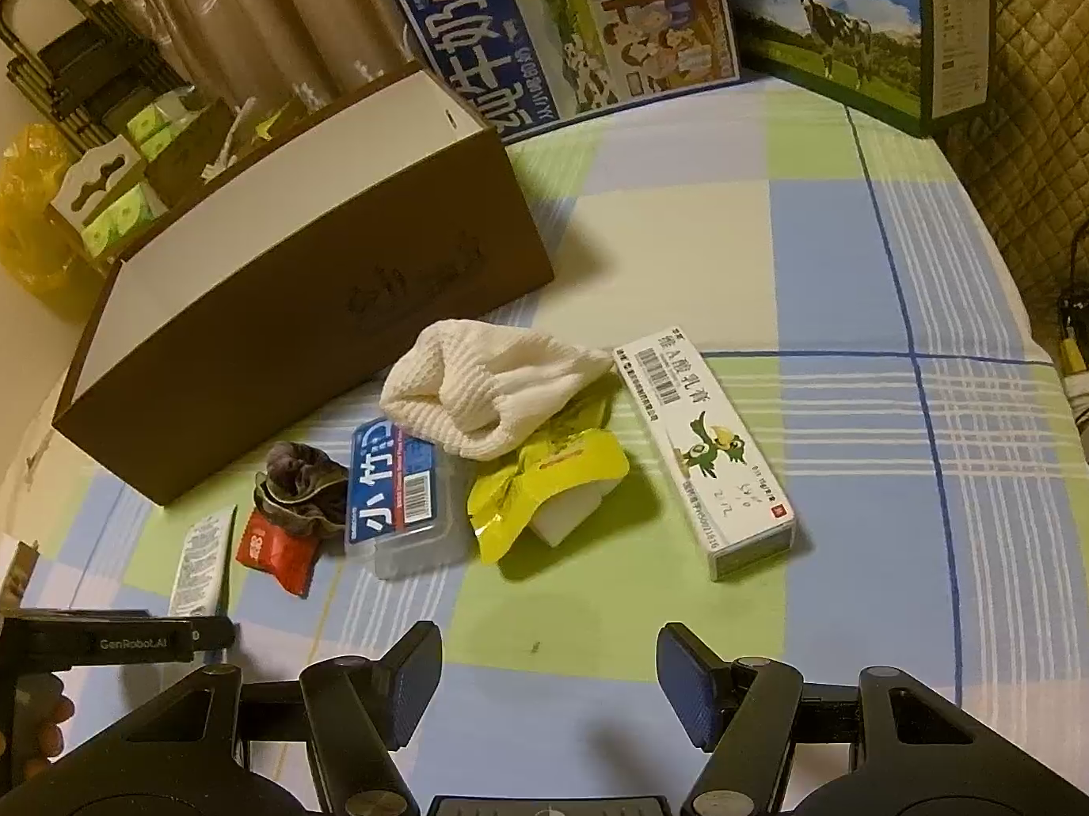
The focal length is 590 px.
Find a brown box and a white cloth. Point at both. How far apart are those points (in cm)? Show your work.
Brown box: at (385, 218), depth ≈ 29.2 cm
White cloth: at (473, 386), depth ≈ 26.2 cm
Difference across the image ≈ 11.7 cm
Depth difference = 29.2 - 26.2 = 3.0 cm
Distance = sqrt(difference across the image^2 + depth difference^2) = sqrt(11.7^2 + 3.0^2) = 12.1 cm
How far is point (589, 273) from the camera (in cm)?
36.5
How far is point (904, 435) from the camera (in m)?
0.246
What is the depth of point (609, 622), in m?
0.247
